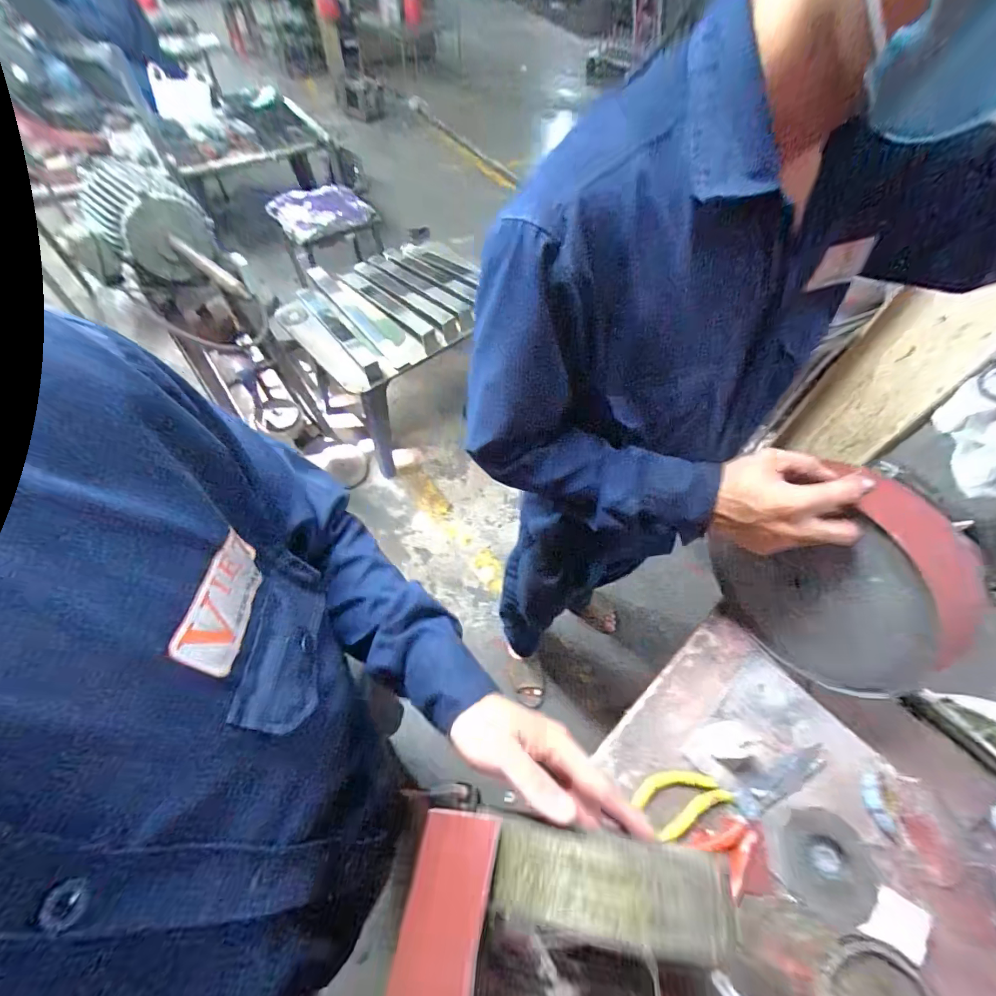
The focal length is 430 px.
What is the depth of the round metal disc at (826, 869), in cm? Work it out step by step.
Opposite edges: (826, 810), (827, 923)
Physical size ~ 11.3 cm
Apparent size = sqrt((827 - 826)**2 + (923 - 810)**2) = 113 px
Distance = focal length * physical size / apparent size = 430 * 11.3 / 113 = 43.0 cm
